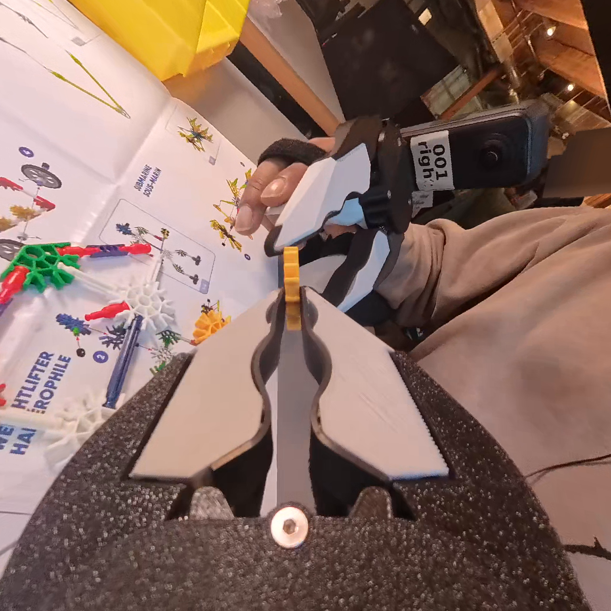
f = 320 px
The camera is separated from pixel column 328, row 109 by 62 cm.
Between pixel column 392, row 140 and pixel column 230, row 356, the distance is 20 cm.
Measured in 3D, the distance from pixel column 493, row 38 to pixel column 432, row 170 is 708 cm.
